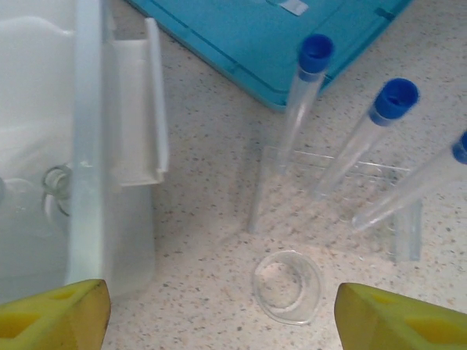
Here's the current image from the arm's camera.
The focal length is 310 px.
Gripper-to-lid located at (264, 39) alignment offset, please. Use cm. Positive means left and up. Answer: -4.6, 6.6
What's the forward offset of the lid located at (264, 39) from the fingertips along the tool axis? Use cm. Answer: 30.9
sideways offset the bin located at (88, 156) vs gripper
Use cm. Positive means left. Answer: 5.5
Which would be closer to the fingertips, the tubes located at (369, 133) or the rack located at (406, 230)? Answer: tubes
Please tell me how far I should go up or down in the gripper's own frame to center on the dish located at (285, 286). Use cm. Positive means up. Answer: -12.4
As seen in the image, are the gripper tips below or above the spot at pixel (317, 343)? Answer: Above
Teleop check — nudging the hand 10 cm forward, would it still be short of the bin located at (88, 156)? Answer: No
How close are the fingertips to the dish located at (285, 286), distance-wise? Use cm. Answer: 18.8
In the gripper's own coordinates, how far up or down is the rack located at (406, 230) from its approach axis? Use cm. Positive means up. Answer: -8.4
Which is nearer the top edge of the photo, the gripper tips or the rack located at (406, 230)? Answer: The rack located at (406, 230)
